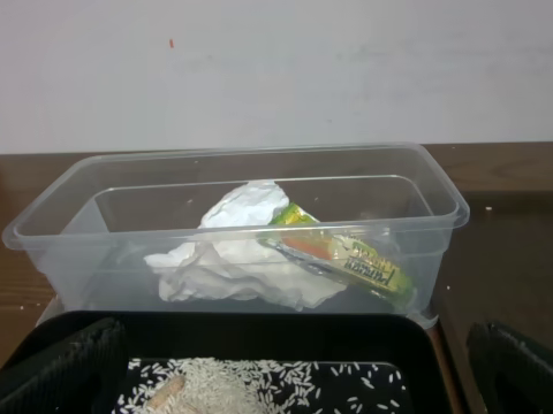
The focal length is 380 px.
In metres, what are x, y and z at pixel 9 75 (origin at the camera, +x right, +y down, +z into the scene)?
(-0.418, -0.207, 0.606)

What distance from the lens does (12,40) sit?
0.58 metres

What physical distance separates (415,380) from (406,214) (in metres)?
0.16

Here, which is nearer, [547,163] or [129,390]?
[129,390]

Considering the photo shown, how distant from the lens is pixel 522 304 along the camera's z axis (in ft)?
0.98

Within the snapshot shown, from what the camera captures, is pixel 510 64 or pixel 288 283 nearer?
pixel 288 283

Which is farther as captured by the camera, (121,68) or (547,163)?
(121,68)

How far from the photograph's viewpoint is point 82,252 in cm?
25.7

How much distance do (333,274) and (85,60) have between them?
533 mm

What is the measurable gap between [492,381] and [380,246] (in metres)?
0.17

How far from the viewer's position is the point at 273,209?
1.167 ft

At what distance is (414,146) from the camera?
1.081 ft

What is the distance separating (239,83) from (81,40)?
24.0cm

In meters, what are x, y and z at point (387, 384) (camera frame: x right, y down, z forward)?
(0.076, 0.121, 0.249)

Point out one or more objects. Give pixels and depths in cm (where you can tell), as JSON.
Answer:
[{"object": "clear tub", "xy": [433, 196]}, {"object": "crumpled napkin", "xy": [232, 270], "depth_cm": 26.7}, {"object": "black tray", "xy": [272, 334], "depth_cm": 26.5}, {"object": "snack wrapper", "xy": [347, 259], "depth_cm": 25.8}]

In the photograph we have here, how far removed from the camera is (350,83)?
56.3 centimetres

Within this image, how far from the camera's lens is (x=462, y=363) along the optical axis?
0.843 feet

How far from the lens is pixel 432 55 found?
53.1 centimetres
